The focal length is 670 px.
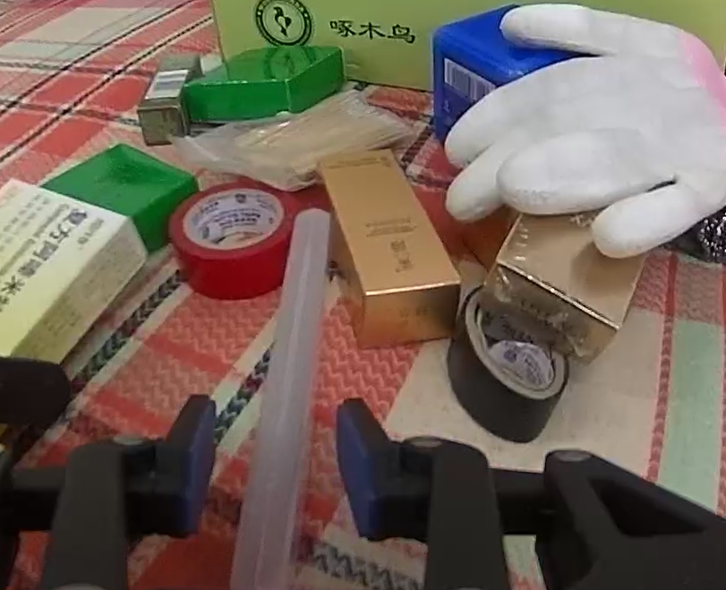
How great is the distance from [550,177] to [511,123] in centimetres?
5.6

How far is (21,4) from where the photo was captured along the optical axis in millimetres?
549

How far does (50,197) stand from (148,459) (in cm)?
14.9

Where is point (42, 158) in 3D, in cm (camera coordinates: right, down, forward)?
(-16.6, -7.0, 31.3)

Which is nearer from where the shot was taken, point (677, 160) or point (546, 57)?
point (677, 160)

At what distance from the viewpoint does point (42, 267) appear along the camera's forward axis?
18.9 cm

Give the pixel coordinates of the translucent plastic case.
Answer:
(292, 378)

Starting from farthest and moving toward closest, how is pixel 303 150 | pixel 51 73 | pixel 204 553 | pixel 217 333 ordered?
pixel 51 73 → pixel 303 150 → pixel 217 333 → pixel 204 553

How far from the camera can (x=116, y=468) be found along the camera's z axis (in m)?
0.084

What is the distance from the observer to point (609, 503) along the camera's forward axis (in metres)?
0.085

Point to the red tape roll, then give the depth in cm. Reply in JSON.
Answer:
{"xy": [234, 243], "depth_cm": 22.3}

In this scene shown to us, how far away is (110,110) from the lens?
0.344 meters

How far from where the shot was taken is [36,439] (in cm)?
17.9

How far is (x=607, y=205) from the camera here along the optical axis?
0.183m

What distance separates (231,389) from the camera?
0.198 metres

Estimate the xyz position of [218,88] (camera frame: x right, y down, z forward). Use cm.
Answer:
(-6.8, -9.9, 30.2)

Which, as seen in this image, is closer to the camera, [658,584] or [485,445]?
[658,584]

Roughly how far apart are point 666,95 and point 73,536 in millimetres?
229

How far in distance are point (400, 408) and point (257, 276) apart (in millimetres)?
69
